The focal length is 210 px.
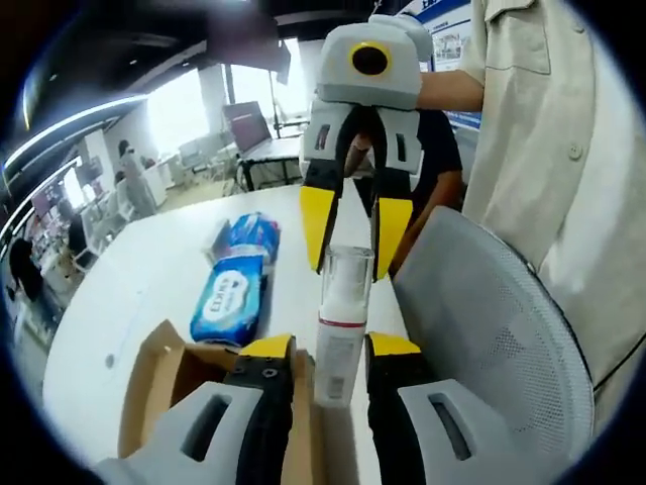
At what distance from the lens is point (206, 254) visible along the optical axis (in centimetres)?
39.5

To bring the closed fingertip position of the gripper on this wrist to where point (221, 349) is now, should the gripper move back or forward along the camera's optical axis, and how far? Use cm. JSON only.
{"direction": "forward", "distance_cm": 6.1}

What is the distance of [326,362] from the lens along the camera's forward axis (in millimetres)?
114

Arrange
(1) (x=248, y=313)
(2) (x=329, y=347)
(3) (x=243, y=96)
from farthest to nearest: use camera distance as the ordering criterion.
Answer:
(3) (x=243, y=96)
(1) (x=248, y=313)
(2) (x=329, y=347)

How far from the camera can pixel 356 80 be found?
0.114 m

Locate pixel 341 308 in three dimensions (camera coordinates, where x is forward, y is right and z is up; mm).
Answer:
(110, 6, -36)

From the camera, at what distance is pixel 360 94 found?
0.126m

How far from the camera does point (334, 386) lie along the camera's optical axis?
0.381 feet

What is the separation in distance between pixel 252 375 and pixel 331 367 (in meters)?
0.062

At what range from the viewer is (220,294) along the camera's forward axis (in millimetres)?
315

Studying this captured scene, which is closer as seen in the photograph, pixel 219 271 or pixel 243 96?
pixel 219 271

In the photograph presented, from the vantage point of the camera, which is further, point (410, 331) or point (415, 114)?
point (410, 331)

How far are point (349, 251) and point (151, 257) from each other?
2.235ft

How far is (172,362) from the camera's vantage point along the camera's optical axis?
0.182m

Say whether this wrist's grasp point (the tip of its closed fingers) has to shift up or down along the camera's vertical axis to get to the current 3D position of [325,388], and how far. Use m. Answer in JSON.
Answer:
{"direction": "down", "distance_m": 0.048}

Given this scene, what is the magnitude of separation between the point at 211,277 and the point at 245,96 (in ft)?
15.288

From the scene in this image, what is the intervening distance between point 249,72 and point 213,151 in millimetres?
1867

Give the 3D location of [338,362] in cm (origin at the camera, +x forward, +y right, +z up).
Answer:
(11.3, 0.5, -7.3)

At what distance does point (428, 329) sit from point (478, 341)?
9.1cm

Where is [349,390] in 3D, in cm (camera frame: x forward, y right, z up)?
(11.9, 1.3, -10.3)

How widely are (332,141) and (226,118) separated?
776 millimetres

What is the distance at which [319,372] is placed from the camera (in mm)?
117

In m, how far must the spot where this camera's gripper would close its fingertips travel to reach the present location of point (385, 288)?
0.245

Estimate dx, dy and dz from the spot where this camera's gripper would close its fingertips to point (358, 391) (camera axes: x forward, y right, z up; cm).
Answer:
(9.2, 3.7, -13.8)

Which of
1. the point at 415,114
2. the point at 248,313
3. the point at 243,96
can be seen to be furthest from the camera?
the point at 243,96

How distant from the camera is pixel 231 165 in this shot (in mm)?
2178
